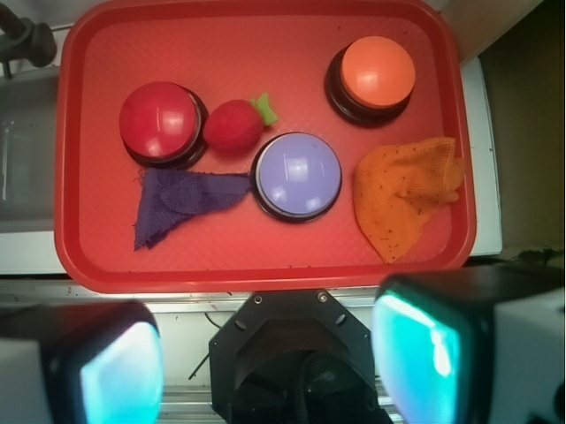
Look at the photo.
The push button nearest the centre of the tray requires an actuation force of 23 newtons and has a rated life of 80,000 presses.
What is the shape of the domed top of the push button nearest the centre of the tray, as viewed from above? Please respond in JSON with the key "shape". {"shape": "circular"}
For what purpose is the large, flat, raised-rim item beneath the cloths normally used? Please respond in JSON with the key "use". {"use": "carrying or holding items"}
I'd like the distance from the camera to the rag seen at x=181, y=201. No need to be exact. Reply in plain English. Looks like 280mm.
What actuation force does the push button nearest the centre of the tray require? 23 newtons
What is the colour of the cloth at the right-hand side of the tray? The cloth is orange.
